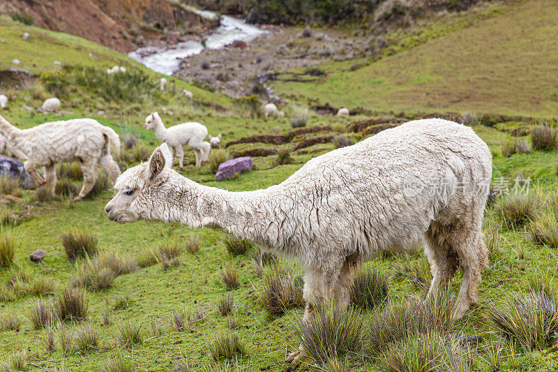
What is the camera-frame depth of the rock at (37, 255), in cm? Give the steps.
Edge pixels: (29, 255), (45, 255)
True size parallel to the image plane: about 27.7 cm
Size in pixels = 45 - 29 = 16 px
Focal length: about 400 px
Depth = focal length * true size / size in pixels = 400 * 27.7 / 16 = 692.5 cm
